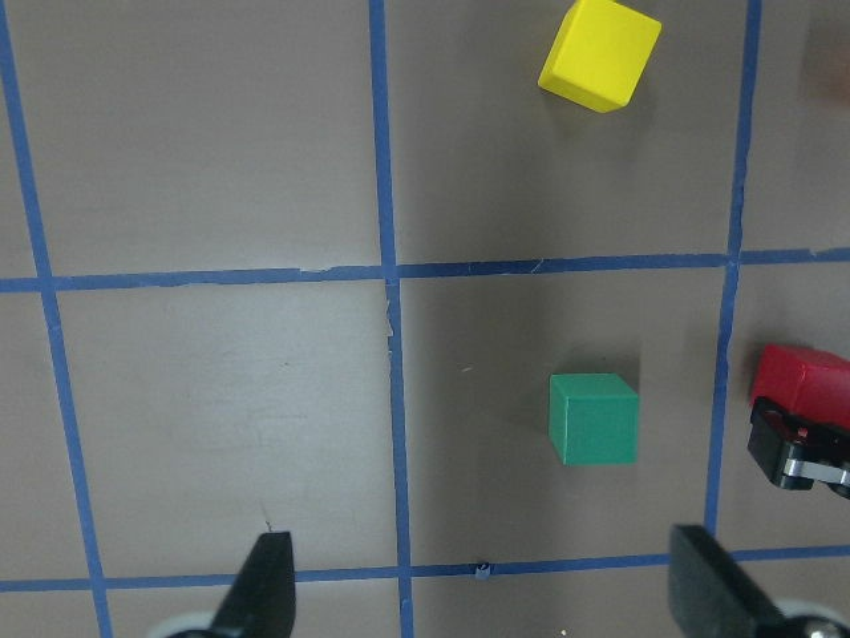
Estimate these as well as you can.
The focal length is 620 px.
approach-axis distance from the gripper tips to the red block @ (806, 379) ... 24.1 centimeters.
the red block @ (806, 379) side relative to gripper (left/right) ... Right.
